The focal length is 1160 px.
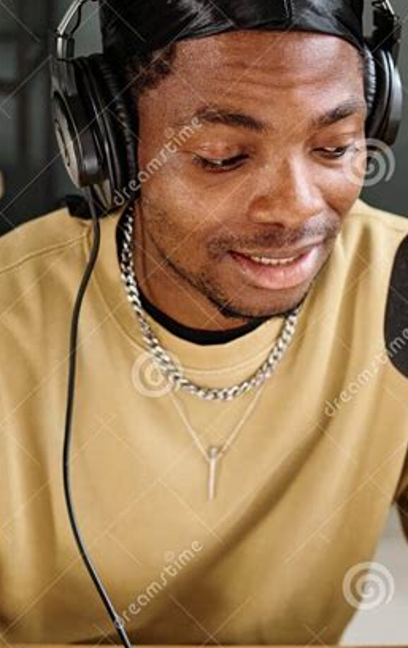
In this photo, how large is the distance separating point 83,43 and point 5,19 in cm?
21

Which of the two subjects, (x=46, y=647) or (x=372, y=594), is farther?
(x=372, y=594)

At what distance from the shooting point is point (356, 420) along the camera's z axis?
1.19 meters

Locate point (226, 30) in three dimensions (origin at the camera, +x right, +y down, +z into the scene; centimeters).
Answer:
(2, -25, 98)

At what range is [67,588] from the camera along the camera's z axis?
1.20 m

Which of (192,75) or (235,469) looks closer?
(192,75)

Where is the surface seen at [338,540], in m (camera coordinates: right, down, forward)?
(0.14, 0.23, 1.24)

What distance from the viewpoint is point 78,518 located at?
1176 mm

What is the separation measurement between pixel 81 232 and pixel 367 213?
0.31 meters

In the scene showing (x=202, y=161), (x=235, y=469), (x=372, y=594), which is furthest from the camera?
(x=372, y=594)

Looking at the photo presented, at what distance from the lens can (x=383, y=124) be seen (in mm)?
1032

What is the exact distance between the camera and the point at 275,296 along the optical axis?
41.9 inches

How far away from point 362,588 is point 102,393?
406 millimetres

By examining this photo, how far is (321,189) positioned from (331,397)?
274mm

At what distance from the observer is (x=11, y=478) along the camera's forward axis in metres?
1.15

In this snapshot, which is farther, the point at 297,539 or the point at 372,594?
the point at 372,594

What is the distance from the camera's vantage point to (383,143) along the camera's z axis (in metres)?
1.05

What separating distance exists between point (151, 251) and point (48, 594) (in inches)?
14.6

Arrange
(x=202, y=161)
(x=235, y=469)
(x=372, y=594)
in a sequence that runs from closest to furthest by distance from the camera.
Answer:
(x=202, y=161), (x=235, y=469), (x=372, y=594)

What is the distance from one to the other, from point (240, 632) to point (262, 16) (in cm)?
64

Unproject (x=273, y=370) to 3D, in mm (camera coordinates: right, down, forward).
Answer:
(71, 47, 1174)

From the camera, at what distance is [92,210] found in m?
1.01

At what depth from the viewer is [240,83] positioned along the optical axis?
3.18 ft
